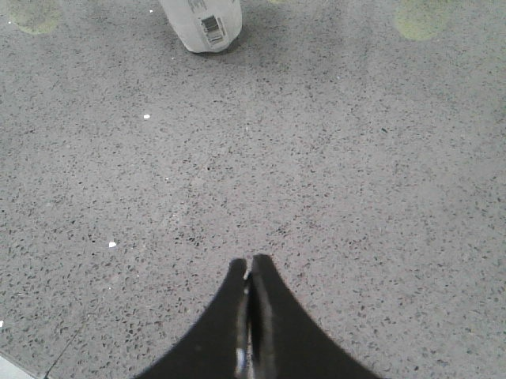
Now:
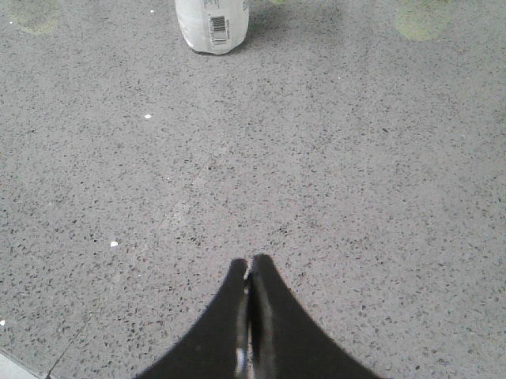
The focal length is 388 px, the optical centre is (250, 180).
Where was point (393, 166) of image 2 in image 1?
[392, 167]
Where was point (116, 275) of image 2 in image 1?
[114, 275]
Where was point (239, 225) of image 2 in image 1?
[238, 225]
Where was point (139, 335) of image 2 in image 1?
[137, 336]
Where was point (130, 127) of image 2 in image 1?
[129, 127]
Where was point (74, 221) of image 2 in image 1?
[73, 221]
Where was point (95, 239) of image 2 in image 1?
[93, 240]
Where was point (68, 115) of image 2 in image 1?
[67, 115]
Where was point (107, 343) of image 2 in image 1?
[104, 344]
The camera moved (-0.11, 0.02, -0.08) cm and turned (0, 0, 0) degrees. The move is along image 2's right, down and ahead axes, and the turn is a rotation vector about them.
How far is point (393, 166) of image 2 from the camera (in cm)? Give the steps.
In image 1: (392, 167)
Lens distortion: small
Corrected for the turn = (392, 167) rotated by (0, 0, 0) degrees = (392, 167)
Disparity in x = 392 - 393 = -1 px, too small to triangulate
Depth ~ 30.9 cm
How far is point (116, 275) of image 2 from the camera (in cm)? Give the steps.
In image 1: (114, 275)
Lens distortion: small
Corrected for the turn = (114, 275) rotated by (0, 0, 0) degrees = (114, 275)
Disparity in x = 114 - 116 = -2 px, too small to triangulate
Depth ~ 26.2 cm
